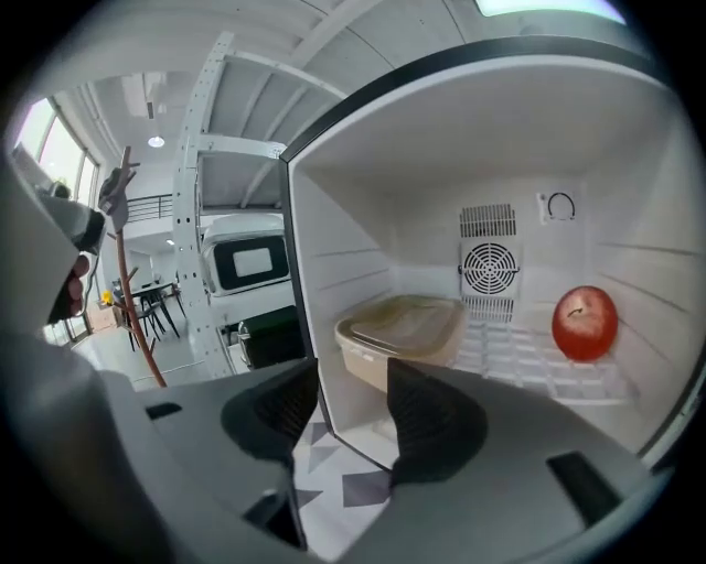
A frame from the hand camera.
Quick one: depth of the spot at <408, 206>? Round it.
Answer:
About 11in
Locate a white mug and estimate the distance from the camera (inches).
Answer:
I don't see the white mug anywhere in the frame.
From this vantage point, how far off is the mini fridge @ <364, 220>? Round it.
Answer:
About 10in
